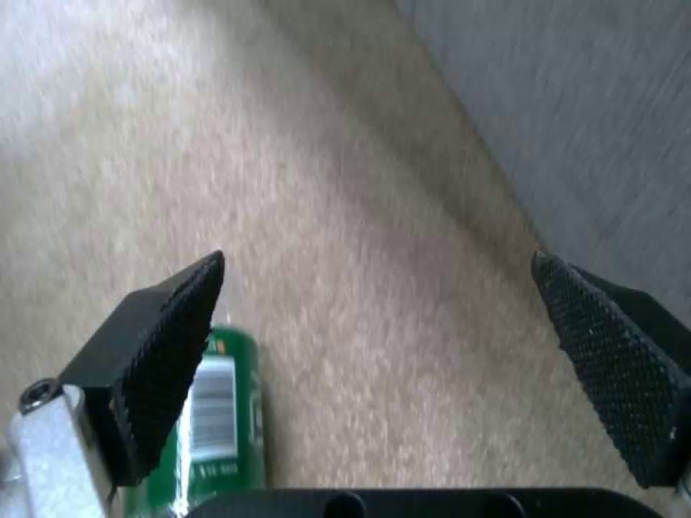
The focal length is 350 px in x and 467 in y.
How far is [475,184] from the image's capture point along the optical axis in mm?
271

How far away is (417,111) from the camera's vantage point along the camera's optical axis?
308 mm

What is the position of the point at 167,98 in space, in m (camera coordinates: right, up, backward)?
(-0.167, 0.109, -0.330)

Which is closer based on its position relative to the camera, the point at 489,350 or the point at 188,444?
the point at 188,444

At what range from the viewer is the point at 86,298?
0.796ft

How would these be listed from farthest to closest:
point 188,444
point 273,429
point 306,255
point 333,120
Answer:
point 333,120, point 306,255, point 273,429, point 188,444

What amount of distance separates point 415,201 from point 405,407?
4.56 inches

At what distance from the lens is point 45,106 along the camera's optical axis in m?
0.335

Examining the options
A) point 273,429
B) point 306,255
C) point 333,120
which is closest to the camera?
point 273,429

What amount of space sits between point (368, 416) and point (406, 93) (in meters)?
0.217

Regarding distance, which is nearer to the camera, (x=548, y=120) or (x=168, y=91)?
(x=548, y=120)

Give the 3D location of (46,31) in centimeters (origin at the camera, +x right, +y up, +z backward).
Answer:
(-33.3, 18.5, -39.5)

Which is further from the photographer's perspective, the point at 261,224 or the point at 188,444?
the point at 261,224

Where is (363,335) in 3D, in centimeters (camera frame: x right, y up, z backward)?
(1.1, -3.9, -22.3)

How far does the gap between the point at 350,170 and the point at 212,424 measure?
0.592ft

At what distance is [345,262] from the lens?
0.809 feet

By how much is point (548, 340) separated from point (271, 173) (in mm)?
216

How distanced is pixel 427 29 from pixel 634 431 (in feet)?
1.030

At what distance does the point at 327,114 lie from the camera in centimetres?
31.1

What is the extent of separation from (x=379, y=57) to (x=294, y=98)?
0.293 feet

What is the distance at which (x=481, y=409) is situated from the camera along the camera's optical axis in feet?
0.664

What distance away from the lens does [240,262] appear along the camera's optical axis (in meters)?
0.250

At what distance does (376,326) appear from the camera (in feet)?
0.739
